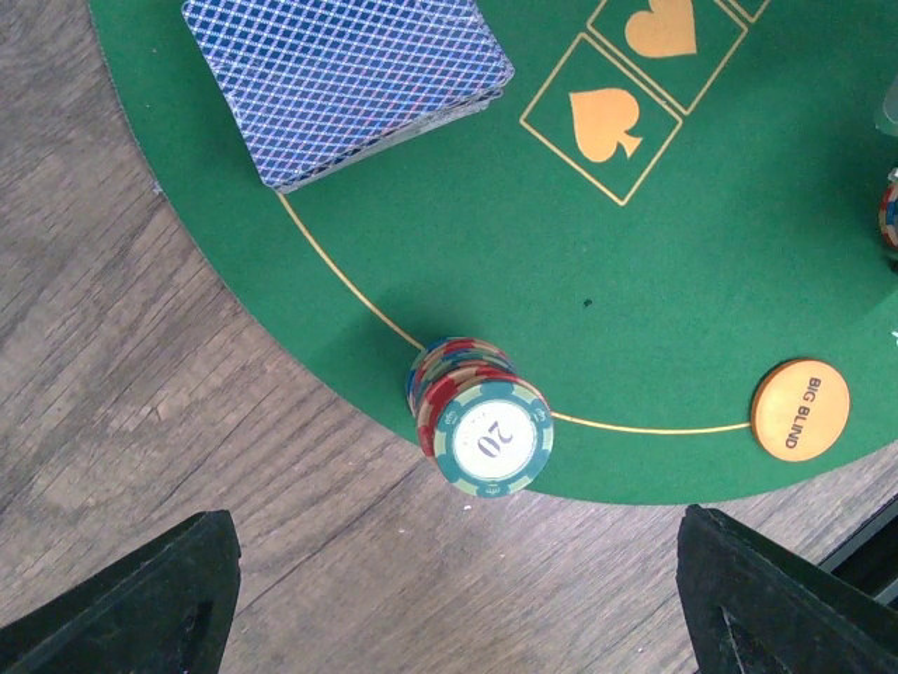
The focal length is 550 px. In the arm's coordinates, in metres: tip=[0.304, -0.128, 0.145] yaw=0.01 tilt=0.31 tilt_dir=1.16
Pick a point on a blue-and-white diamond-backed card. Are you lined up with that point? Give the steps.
Blue-and-white diamond-backed card: at (329, 83)
Spot straight below the gripper: (423, 409)
Offset right in the image ~ -0.027 m
Offset up in the image ~ 0.104 m
Image right, in the arm's axes = (cos(yaw), sin(yaw)) = (cos(0.01), sin(0.01)) = (1.000, 0.010)
Image up, in the arm's axes = (-sin(yaw), cos(yaw)) = (-0.010, 1.000)
Move = offset right * image right + offset up * image up = -0.027 * (1.000, 0.010) + 0.104 * (-0.010, 1.000) = (-0.028, 0.104) m
Target = tip + move = (0.304, -0.128) + (-0.028, 0.104) = (0.276, -0.024) m
Distance to move = sqrt((-0.028)**2 + 0.104**2) = 0.108 m
Lined up (within 0.02 m)? 0.108 >= 0.02, so no
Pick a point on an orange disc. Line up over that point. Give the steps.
Orange disc: at (803, 400)
Spot straight below the gripper: (423, 409)
Offset right in the image ~ 0.180 m
Offset up in the image ~ -0.018 m
Image right, in the arm's axes = (cos(yaw), sin(yaw)) = (cos(0.01), sin(0.01)) = (1.000, 0.010)
Image up, in the arm's axes = (-sin(yaw), cos(yaw)) = (-0.010, 1.000)
Move = offset right * image right + offset up * image up = 0.180 * (1.000, 0.010) + (-0.018) * (-0.010, 1.000) = (0.180, -0.016) m
Target = tip + move = (0.304, -0.128) + (0.180, -0.016) = (0.484, -0.144) m
Distance to move = sqrt(0.180**2 + (-0.016)**2) = 0.181 m
Lined up before moving (within 0.02 m)? 0.181 >= 0.02, so no
